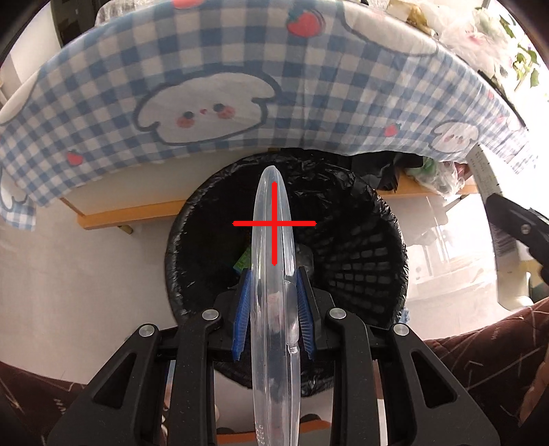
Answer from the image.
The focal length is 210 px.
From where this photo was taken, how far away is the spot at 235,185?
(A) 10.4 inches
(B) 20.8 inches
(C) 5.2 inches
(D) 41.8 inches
(A)
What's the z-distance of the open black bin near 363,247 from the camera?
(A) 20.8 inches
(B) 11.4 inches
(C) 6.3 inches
(B)
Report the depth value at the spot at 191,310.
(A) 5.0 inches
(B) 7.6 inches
(B)
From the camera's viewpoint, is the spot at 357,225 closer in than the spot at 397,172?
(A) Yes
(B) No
(A)
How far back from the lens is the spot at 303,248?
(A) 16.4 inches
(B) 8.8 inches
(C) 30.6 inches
(A)
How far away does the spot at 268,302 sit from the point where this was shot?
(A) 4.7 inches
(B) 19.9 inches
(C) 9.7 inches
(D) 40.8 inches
(A)
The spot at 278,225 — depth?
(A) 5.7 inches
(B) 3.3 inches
(A)
